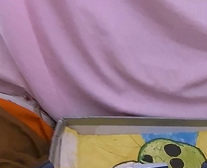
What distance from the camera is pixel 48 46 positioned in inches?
12.04

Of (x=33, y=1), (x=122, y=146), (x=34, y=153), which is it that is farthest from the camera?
(x=122, y=146)

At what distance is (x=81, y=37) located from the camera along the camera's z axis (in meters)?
0.303

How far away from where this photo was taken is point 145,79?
0.322m

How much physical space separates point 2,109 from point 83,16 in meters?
0.152

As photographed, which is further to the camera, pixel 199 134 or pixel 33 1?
pixel 199 134

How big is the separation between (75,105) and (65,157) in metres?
0.078

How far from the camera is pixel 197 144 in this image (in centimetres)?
32.1

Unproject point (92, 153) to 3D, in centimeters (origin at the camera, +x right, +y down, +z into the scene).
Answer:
(-1.6, 9.2, 30.2)

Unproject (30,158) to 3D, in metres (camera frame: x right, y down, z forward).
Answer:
(-0.081, 0.079, 0.237)

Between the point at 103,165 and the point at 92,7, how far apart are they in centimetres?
20.6

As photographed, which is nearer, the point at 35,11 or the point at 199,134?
the point at 35,11

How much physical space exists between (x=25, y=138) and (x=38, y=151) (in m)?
0.022

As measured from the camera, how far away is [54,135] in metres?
0.279

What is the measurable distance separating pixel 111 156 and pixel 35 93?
0.132m

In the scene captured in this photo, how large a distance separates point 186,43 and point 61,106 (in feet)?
0.650

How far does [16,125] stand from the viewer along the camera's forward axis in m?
0.251

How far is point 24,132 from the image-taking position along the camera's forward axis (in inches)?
10.08

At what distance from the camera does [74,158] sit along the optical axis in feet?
0.950

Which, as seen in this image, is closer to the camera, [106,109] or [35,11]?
[35,11]

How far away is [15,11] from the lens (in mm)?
267

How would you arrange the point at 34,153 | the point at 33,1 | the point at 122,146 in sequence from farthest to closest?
the point at 122,146
the point at 33,1
the point at 34,153

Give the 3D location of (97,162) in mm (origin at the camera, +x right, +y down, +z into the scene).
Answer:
(-10, 102, 292)
